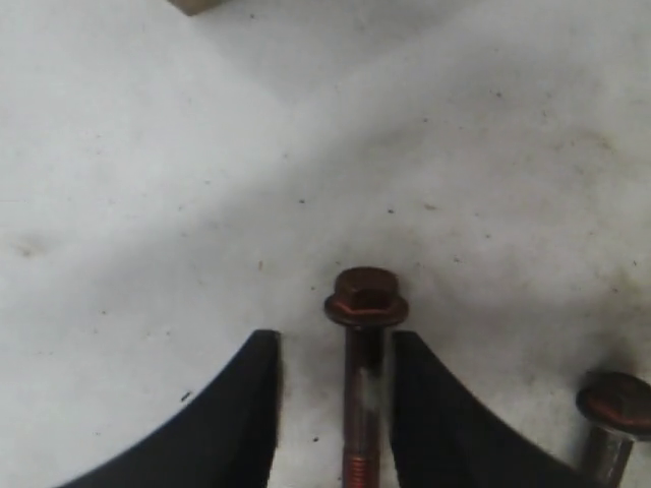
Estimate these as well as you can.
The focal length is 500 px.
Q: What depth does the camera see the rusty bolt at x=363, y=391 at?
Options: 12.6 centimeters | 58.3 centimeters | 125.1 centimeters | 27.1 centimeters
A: 12.6 centimeters
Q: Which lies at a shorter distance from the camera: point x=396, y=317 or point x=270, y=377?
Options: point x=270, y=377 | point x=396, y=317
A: point x=270, y=377
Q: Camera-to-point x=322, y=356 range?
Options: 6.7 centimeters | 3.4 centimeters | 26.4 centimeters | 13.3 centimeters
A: 13.3 centimeters
